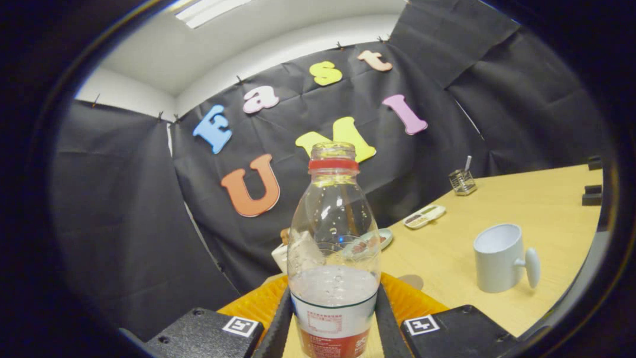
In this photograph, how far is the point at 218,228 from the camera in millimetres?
902

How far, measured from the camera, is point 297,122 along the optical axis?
1023mm

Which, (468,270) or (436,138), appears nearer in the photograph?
(468,270)

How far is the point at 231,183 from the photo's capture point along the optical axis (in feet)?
3.167

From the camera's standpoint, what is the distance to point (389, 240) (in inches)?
22.56

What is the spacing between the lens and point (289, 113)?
1039mm

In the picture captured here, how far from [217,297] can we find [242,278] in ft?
0.664

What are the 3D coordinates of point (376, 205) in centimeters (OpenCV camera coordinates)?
(27.2, 13.7, 86.9)

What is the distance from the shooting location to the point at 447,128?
923mm

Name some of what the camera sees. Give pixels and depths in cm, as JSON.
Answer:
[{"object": "table", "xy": [480, 238], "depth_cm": 19.3}, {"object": "bottle", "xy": [334, 261], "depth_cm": 9.1}]

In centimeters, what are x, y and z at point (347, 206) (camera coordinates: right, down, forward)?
(1.6, 1.7, 10.3)

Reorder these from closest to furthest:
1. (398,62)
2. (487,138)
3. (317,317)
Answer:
1. (317,317)
2. (487,138)
3. (398,62)

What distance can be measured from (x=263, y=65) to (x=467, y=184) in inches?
60.25

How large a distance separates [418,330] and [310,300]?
6.2cm

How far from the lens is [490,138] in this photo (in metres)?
0.812

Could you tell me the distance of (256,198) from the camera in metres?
0.935

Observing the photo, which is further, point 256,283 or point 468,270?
point 256,283

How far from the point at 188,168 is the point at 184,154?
0.143 m
